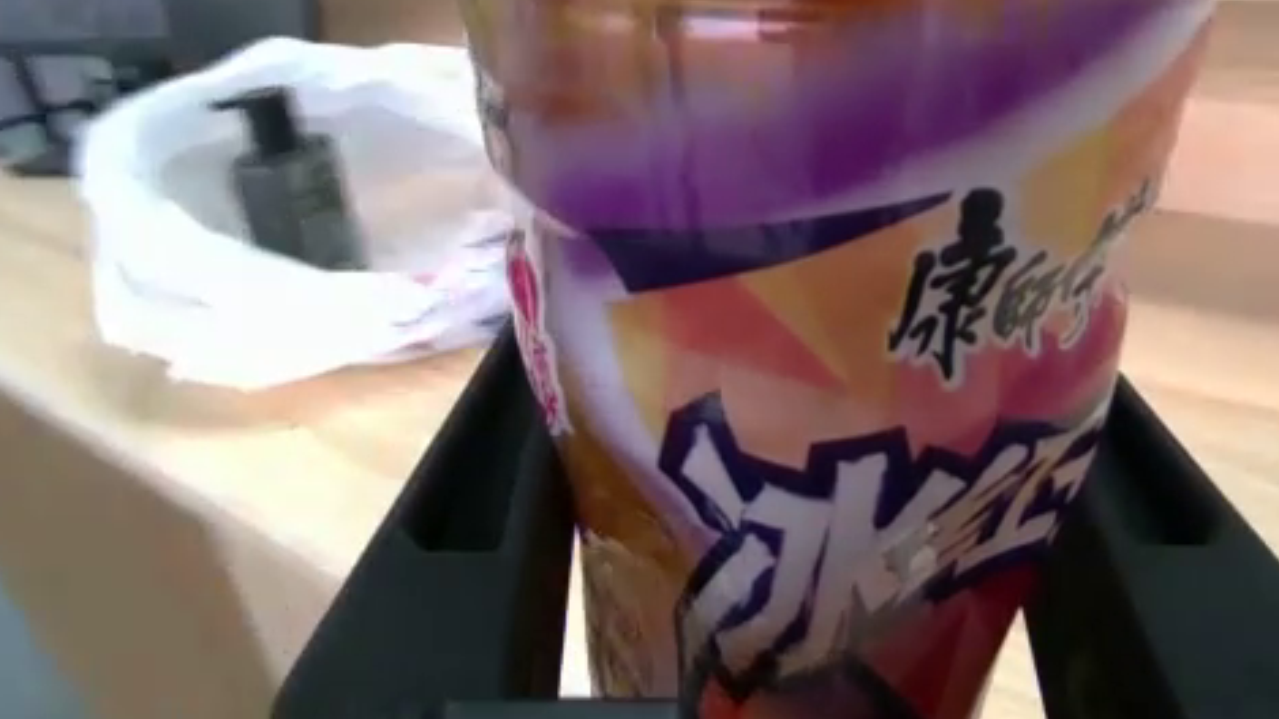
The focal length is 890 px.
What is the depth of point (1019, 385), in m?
0.071
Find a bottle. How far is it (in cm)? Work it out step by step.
Pixel: (289, 183)
Endpoints: (237, 198), (339, 170)
Size in the image = sqrt((339 - 237)^2 + (198 - 170)^2) = 106 px
True size: about 6.3 cm
Distance = focal length * true size / size in the image = 890 * 6.3 / 106 = 52.9 cm
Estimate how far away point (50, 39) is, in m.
0.913
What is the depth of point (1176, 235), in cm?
53.0
